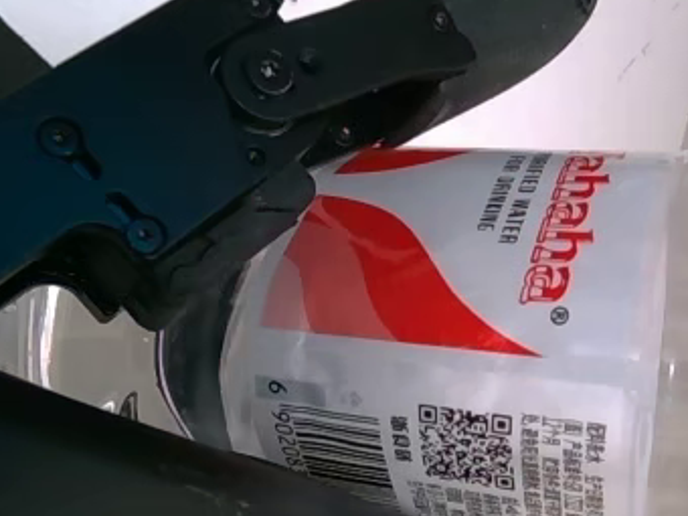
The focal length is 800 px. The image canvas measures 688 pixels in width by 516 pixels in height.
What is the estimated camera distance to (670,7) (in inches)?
28.40

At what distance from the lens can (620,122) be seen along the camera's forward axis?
614mm

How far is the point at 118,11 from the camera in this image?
0.188 meters

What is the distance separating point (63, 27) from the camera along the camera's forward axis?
177 millimetres

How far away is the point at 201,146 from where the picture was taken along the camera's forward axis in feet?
0.267

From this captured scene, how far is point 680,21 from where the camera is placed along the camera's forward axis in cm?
78.1

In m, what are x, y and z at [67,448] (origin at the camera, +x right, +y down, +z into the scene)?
(-0.020, 0.014, 0.059)

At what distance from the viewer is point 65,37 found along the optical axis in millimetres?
178

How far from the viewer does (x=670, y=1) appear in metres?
0.717

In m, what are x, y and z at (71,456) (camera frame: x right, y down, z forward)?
(-0.020, 0.015, 0.059)

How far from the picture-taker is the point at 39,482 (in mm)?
57
